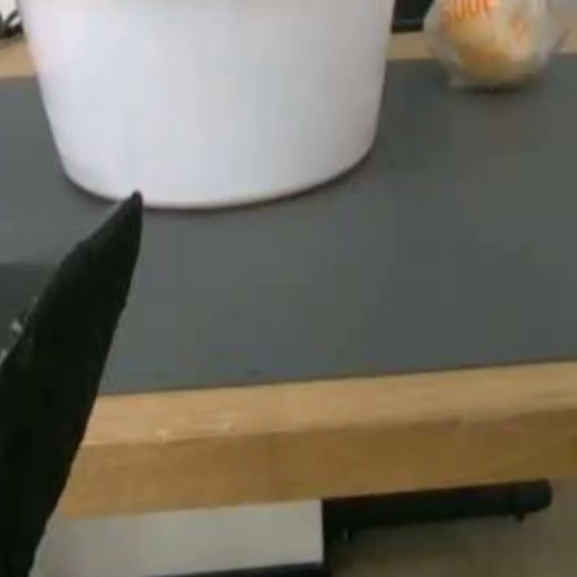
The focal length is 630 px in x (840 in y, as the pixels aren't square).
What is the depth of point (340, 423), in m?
0.211
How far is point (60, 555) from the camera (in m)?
1.127
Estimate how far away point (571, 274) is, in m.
0.271
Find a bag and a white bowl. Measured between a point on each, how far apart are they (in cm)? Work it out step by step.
Bag: at (490, 26), depth ≈ 45.0 cm
White bowl: at (210, 65), depth ≈ 28.9 cm
Offset in the image plane ≈ 17.7 cm
Depth offset = 45.0 − 28.9 = 16.1 cm
Total distance = √(offset in the image plane² + depth offset²) = √(17.7² + 16.1²) = 23.9 cm
